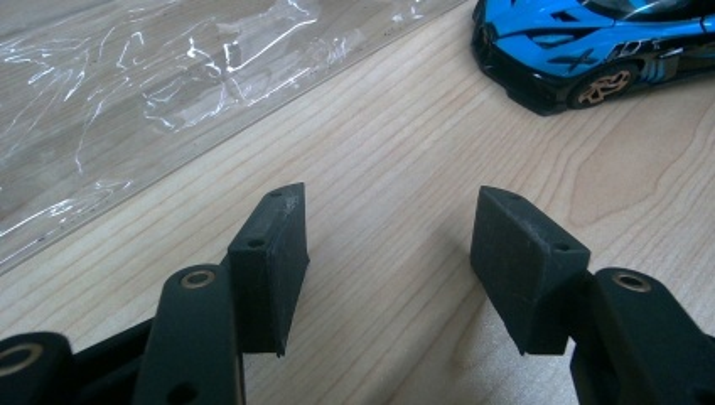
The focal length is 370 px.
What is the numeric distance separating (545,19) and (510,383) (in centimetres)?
12.3

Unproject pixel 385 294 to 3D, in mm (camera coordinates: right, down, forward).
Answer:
(8, 26, 105)

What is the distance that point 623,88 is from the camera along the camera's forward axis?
13.4 cm

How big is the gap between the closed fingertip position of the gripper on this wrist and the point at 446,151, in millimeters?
37

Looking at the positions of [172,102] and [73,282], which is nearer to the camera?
[73,282]

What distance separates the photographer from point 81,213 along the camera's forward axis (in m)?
0.117

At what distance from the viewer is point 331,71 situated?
0.488ft

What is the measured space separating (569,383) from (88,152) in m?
0.167

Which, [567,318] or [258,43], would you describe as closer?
[567,318]

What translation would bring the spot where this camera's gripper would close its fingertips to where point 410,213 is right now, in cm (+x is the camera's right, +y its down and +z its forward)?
(0.7, -0.4, 0.4)

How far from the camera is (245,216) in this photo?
0.383ft

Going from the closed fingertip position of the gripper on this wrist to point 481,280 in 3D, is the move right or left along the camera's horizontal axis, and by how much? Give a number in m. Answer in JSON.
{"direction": "right", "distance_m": 0.025}

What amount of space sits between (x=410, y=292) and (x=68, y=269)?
10.2 cm

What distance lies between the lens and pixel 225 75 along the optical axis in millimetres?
147

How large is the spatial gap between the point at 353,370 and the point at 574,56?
0.125 metres

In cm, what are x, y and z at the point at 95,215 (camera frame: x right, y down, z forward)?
(-8.4, 0.4, 11.7)

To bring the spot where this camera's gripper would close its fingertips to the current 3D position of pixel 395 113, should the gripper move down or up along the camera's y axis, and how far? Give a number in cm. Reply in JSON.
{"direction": "up", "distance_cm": 4.1}

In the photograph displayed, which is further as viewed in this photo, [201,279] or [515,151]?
[515,151]

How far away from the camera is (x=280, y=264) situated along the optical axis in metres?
0.073

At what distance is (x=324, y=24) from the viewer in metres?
0.163

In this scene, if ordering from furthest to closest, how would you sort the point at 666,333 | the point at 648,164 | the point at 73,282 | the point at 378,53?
the point at 378,53 → the point at 648,164 → the point at 73,282 → the point at 666,333

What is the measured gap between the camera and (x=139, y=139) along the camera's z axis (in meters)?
0.131

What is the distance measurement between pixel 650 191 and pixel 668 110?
0.042 metres

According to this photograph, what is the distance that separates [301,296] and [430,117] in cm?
8.0

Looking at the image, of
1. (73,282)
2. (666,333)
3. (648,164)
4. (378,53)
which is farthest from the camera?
(378,53)

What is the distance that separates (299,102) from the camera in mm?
140

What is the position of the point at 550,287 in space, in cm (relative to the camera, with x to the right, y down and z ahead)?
(3.6, 1.6, 6.9)
